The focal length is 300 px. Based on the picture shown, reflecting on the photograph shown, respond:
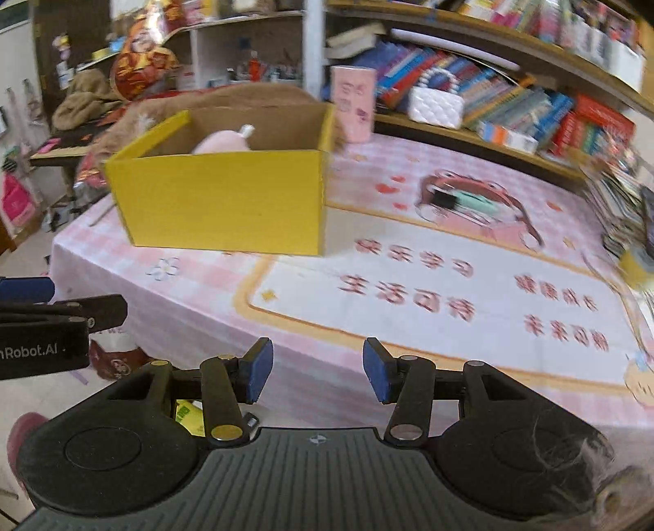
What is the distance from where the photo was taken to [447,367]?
0.742ft

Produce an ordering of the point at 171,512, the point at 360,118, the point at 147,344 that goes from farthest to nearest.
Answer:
1. the point at 360,118
2. the point at 147,344
3. the point at 171,512

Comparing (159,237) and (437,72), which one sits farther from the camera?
(437,72)

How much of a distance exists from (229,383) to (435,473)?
0.06 meters

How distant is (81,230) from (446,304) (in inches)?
19.87

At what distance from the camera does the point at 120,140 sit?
1.484ft

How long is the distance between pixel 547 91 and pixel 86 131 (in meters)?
1.39

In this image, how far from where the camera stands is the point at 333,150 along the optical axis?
0.55 meters

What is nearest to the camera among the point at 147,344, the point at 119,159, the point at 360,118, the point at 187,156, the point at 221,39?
the point at 187,156

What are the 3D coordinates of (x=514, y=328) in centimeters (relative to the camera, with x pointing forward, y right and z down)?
(25.2, 19.6, 5.7)

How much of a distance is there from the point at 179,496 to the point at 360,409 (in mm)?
233

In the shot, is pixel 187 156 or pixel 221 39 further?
pixel 221 39

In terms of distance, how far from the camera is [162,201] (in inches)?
11.19

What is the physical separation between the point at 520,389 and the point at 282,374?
220mm

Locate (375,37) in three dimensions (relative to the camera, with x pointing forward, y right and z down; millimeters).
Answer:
(554, 139, -549)

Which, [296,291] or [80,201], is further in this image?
[80,201]

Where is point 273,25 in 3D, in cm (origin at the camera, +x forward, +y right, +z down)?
(78.5, -14.5, -83.8)

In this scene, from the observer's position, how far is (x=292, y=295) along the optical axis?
0.926 ft

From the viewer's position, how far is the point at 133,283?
29.0 centimetres

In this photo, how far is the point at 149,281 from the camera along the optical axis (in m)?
0.29

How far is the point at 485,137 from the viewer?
1.885 feet

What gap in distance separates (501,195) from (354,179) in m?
0.27

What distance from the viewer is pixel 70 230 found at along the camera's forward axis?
1.205 ft
